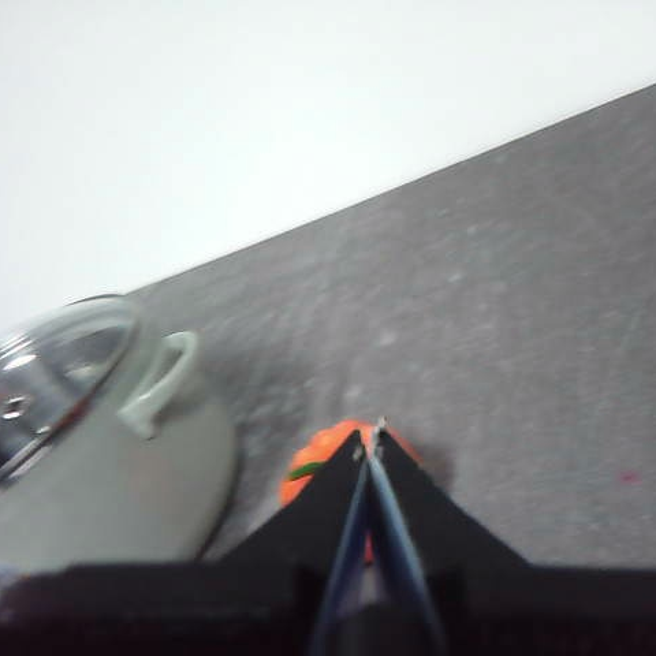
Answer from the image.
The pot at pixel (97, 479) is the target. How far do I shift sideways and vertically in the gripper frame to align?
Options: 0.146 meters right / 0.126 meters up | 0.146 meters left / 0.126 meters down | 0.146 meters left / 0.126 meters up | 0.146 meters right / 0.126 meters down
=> 0.146 meters left / 0.126 meters down
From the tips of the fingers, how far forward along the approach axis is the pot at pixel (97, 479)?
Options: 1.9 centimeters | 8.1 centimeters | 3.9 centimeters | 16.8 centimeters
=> 16.8 centimeters
